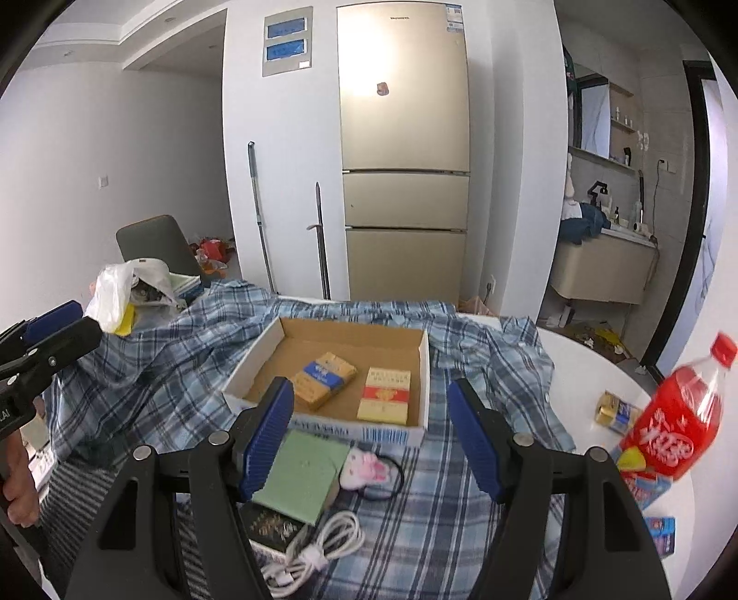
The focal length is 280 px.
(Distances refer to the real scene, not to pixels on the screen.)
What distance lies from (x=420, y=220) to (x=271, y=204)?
1061 mm

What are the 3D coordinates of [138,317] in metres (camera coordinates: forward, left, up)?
(0.435, 0.464, -0.019)

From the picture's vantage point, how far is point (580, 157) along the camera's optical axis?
120.1 centimetres

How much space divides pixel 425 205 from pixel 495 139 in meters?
0.754

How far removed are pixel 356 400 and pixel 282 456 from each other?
0.127 m

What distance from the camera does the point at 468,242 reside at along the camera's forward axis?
167.7 centimetres

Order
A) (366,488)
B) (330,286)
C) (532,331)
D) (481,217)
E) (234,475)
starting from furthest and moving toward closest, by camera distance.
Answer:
(330,286)
(481,217)
(532,331)
(366,488)
(234,475)

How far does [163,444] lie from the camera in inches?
10.06

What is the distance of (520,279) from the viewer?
50.16 inches

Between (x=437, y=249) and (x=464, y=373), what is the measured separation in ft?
2.896

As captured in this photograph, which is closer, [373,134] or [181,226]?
[373,134]

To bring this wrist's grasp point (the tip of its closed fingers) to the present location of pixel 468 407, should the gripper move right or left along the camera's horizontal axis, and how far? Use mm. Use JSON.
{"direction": "right", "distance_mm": 35}

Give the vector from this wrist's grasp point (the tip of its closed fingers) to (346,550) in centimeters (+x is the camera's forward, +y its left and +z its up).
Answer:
(5.3, 2.0, -17.7)

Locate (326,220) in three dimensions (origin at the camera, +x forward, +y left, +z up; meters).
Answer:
(1.704, 0.261, 0.549)

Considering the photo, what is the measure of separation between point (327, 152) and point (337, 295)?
95.5 cm

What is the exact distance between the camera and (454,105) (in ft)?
2.856

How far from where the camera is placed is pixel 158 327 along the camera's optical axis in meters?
0.442

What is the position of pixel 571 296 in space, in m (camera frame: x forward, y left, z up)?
(1.253, -1.107, 0.067)

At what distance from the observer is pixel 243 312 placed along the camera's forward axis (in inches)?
20.84

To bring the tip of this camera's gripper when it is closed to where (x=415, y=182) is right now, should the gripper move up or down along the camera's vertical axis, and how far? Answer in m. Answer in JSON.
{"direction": "up", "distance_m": 0.548}

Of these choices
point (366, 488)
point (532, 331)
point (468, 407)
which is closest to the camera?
point (468, 407)

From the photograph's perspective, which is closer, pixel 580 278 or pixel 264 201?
pixel 580 278

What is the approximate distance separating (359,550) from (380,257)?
1.153m

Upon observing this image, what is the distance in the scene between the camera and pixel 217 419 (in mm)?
315

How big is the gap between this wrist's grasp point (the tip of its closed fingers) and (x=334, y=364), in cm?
26.4

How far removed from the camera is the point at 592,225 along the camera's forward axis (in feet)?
3.276

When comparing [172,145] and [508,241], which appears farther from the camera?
[172,145]
